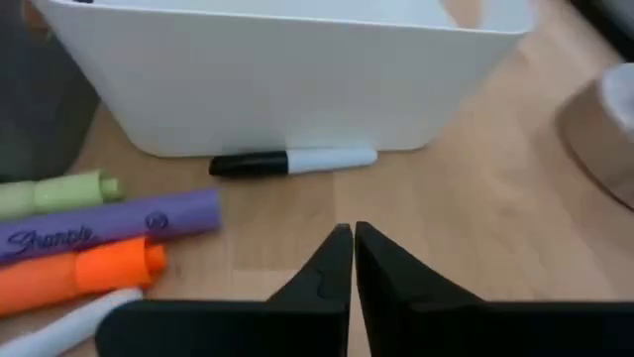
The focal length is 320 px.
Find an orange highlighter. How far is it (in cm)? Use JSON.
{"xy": [47, 281], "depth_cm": 11.6}
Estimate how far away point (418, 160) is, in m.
0.196
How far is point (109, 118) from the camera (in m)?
0.177
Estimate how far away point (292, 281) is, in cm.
6.6
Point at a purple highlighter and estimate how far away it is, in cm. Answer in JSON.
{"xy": [163, 217], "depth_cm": 13.2}
